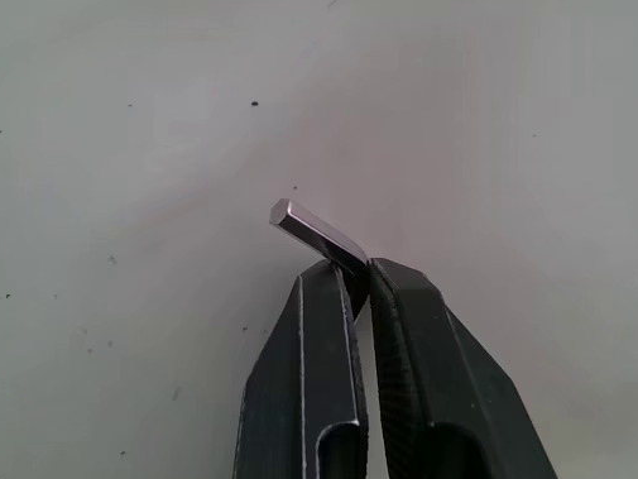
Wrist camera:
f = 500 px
Quick one: depth of the loose hex key at pixel (317, 234) in mm?

It's 89 mm away.

What is the distance between the loose hex key at pixel (317, 234) and pixel (632, 411), measured point to point in mm?

Looks like 72 mm.

Estimate the distance from the camera to pixel (632, 411). I need it in mm.

I'd estimate 102 mm.

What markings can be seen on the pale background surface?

Small dark specks are scattered across the surface.

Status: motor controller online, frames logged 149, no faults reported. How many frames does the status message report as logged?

149 frames

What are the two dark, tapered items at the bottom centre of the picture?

They are the jaws of a gripper.

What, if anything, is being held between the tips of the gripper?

A shiny metal rod resembling a hex key

What's the camera depth reading for pixel (283, 401) in mm?

It's roughly 63 mm from the lens.

